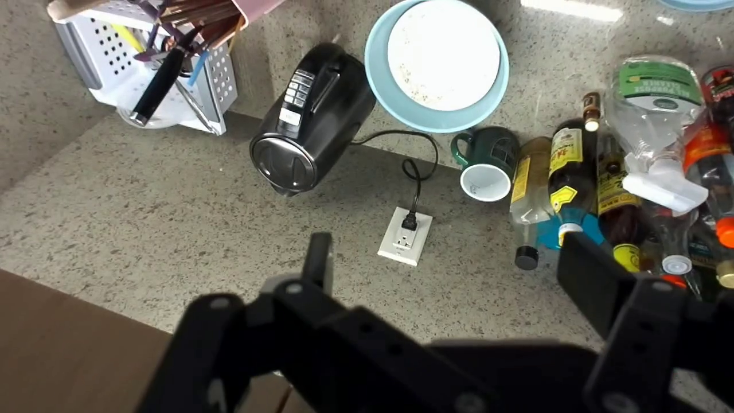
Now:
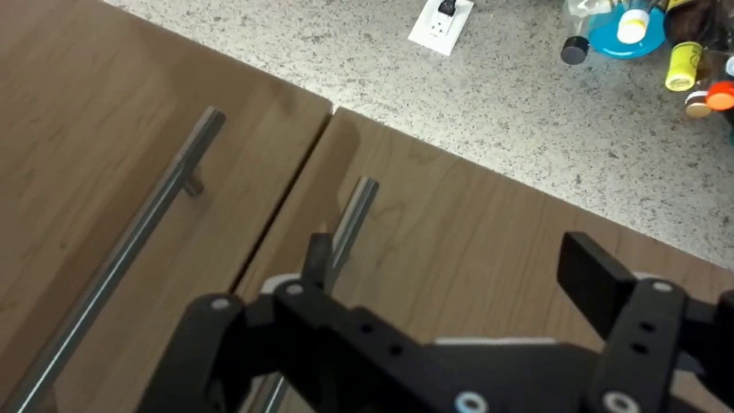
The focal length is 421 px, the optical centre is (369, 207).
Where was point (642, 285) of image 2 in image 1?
on the gripper
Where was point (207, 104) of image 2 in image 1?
hidden
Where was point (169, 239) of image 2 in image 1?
out of view
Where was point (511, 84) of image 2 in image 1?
[478, 287]
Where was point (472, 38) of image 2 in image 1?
[435, 248]
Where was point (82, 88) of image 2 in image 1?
[48, 394]
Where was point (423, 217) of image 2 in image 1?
out of view
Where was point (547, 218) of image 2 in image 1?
out of view
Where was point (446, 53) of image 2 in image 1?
[413, 263]
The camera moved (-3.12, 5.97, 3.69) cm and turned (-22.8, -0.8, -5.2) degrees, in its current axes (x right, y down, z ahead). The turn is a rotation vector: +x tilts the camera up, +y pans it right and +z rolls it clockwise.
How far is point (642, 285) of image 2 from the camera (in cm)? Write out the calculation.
Match in image 1: it moves with the camera, so can't triangulate
Depth ~ 11.8 cm
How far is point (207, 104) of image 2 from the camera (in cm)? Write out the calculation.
Match in image 1: hidden, so can't triangulate
Depth ~ 26.1 cm
